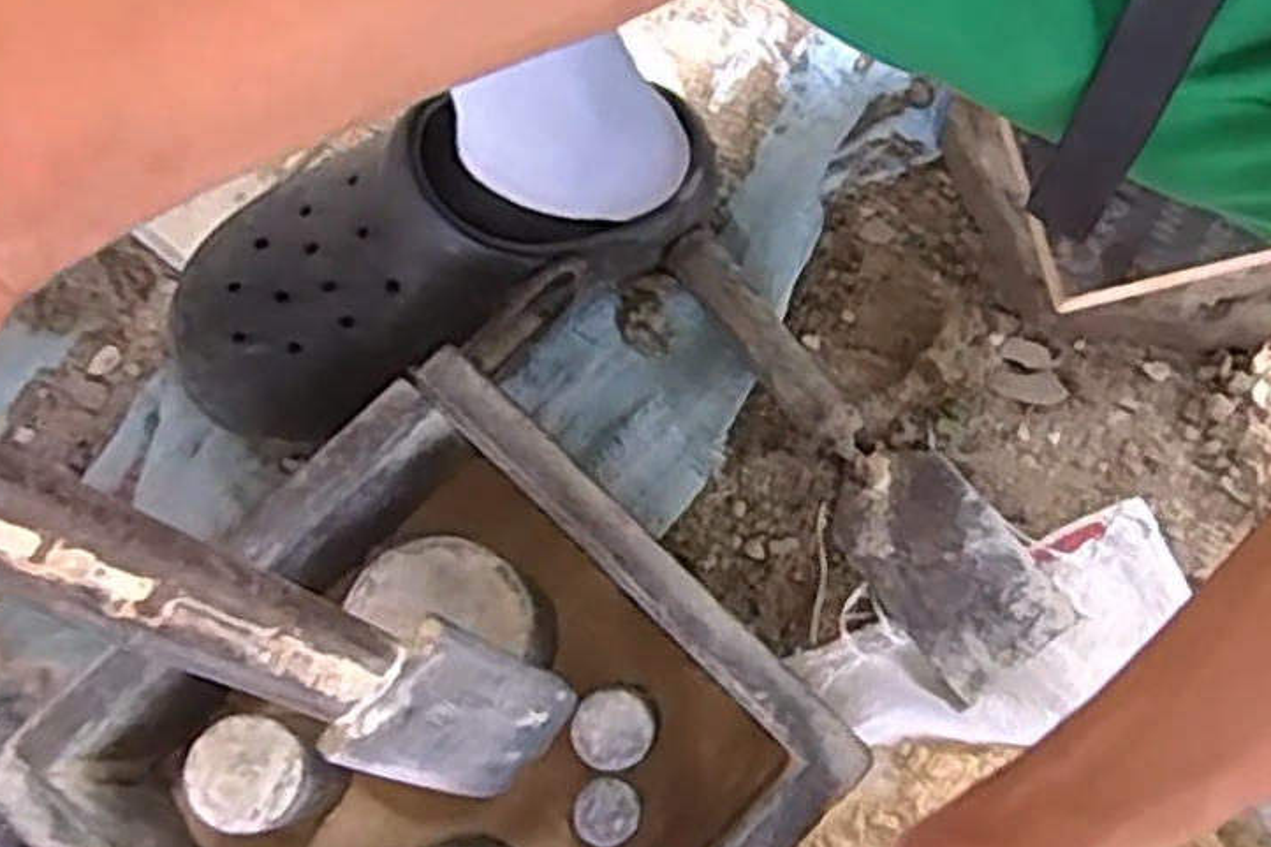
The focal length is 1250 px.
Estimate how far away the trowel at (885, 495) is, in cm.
60.9
